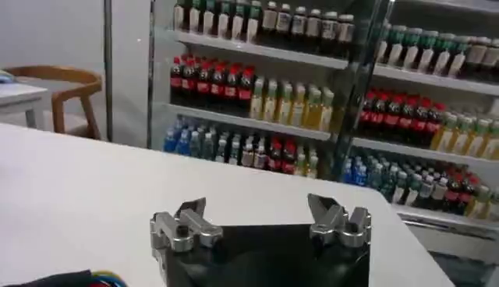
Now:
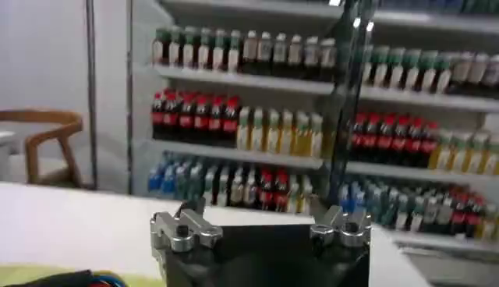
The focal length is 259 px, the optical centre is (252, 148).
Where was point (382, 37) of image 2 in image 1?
[401, 15]
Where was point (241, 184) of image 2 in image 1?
[251, 150]
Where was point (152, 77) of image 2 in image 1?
[172, 42]
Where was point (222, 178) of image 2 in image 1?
[234, 144]
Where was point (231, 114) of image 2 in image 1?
[247, 83]
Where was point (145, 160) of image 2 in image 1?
[162, 122]
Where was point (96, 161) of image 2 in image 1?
[111, 121]
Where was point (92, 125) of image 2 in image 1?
[107, 86]
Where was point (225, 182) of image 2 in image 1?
[237, 148]
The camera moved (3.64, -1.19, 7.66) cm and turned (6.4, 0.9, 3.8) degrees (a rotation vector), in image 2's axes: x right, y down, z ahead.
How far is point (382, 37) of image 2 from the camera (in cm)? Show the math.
Same point in image 1: (401, 15)
Lens distortion: small
Without the rotation = (401, 15) rotated by (-6.4, -0.9, -3.8) degrees = (381, 42)
Parallax in y = 42 - 37 = 5 px, too small to triangulate
Depth by eye ≈ 133.0 cm
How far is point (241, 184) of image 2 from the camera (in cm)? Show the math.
Same point in image 1: (251, 150)
Lens distortion: small
Without the rotation = (251, 150) rotated by (-6.4, -0.9, -3.8) degrees = (248, 179)
Parallax in x = 248 - 241 = 7 px, too small to triangulate
Depth by eye ≈ 131.2 cm
